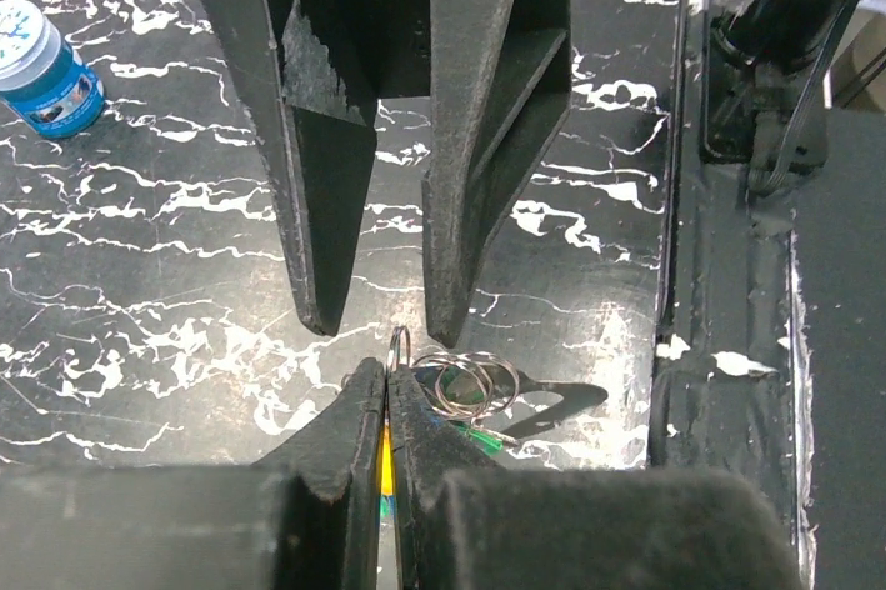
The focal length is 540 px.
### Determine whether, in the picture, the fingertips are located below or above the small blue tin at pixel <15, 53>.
below

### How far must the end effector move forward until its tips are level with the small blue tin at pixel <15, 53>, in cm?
27.1 cm

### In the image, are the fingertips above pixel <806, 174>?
no

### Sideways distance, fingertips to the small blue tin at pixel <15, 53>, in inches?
left: 9.7 in

